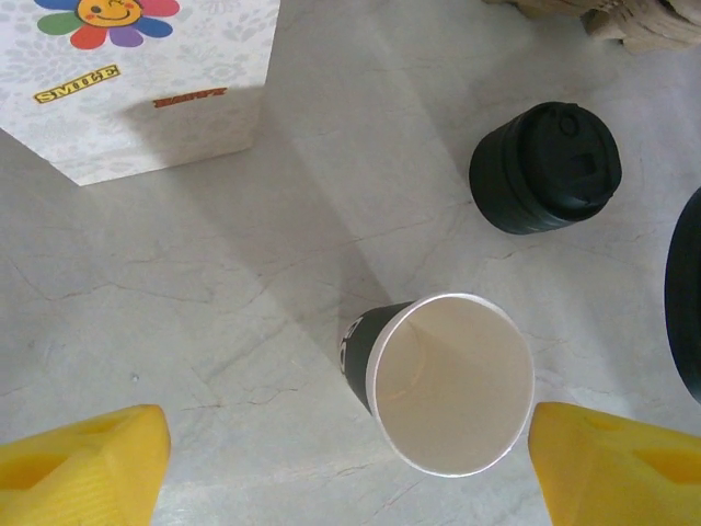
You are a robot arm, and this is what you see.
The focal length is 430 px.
Q: Swinging the camera left or right: which one points it more at the white paper bag located at x=141, y=77?
A. right B. left
A: B. left
Q: Which half of the frame is the worse place to drop a tool that must not touch the white paper bag located at x=141, y=77, right or left?
A. right B. left
A: B. left
Q: If the cup slid a bit leftward in the camera's view, would the room between it and the gripper become larger or smaller?
A. larger B. smaller
A: B. smaller
